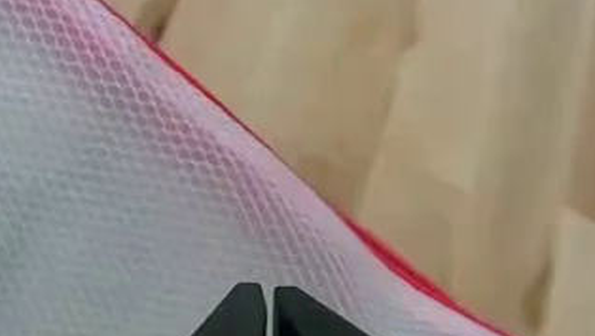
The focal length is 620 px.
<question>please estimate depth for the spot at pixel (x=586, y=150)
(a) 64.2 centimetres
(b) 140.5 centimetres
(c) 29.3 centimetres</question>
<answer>c</answer>
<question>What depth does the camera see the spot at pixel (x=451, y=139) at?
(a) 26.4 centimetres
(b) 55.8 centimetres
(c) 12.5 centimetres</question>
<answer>a</answer>
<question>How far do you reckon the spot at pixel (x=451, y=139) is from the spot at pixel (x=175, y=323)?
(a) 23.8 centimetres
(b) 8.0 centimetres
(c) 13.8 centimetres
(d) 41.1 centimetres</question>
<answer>c</answer>
